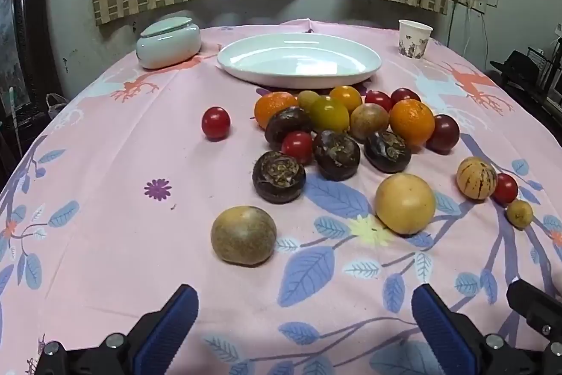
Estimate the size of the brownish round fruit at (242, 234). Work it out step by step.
Physical size ≈ 4.0 cm
Opposite edges: (211, 230), (276, 240)
Size in the image = √((276 − 211)² + (240 − 230)²) = 66 px
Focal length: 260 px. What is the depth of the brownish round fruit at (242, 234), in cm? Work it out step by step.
Depth = focal length × physical size / size in the image = 260 × 4.0 / 66 = 15.8 cm
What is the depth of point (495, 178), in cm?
19.0
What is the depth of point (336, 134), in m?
0.219
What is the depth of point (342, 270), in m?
0.163
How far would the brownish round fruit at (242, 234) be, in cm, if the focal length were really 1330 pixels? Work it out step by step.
Depth = focal length × physical size / size in the image = 1330 × 4.0 / 66 = 80.6 cm
